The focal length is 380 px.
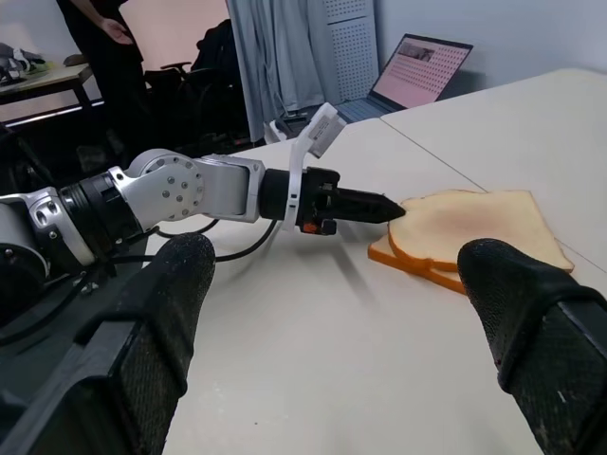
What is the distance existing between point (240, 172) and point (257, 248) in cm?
9.0

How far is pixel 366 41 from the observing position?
1218 millimetres

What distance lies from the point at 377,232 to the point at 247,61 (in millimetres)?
939

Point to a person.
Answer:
(105, 37)

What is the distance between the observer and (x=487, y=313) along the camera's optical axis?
0.296 feet

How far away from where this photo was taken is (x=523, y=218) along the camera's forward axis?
34.1 centimetres

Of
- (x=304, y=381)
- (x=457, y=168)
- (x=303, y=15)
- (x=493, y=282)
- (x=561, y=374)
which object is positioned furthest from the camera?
(x=303, y=15)

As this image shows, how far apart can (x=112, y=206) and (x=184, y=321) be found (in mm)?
237

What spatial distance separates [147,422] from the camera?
0.065 metres

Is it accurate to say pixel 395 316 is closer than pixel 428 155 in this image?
Yes

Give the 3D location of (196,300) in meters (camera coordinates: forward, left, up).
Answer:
(0.090, 0.025, -0.017)

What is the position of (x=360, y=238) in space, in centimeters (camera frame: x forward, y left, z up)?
(36.9, -6.1, -1.0)

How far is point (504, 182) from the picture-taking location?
408mm

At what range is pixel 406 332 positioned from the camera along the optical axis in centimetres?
27.3

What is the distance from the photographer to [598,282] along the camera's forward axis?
0.279 m

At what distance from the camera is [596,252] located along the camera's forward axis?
0.992 ft

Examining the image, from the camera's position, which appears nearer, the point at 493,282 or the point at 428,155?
the point at 493,282

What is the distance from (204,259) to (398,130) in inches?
21.22
